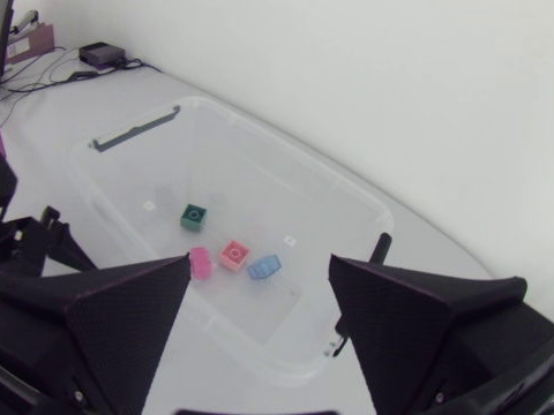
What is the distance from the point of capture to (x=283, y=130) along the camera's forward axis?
2.087 feet

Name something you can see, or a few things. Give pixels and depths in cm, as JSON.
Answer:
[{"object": "container", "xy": [124, 219], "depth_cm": 16.5}, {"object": "green brick", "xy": [194, 213], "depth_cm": 37.5}]

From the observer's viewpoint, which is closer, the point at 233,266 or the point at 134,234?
the point at 134,234

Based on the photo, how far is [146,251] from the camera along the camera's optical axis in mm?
154

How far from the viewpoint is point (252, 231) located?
370 millimetres

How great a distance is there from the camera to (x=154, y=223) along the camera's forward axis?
36.8 cm

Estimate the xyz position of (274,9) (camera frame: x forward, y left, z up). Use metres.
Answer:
(0.462, 0.000, 0.437)

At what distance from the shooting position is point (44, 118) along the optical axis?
1.496 feet

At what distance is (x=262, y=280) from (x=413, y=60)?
46.9cm

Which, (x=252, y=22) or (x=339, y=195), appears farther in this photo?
(x=252, y=22)

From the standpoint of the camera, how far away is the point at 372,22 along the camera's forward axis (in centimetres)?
38.6

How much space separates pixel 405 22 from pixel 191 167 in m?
0.462

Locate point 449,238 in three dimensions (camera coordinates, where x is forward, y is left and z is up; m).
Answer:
(0.537, -0.420, -0.079)

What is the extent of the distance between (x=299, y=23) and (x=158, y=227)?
48.9 centimetres

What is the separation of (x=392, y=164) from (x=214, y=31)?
55.8 cm

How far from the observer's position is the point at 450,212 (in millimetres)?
509

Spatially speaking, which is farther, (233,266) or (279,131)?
(279,131)

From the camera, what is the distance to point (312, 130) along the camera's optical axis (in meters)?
0.596
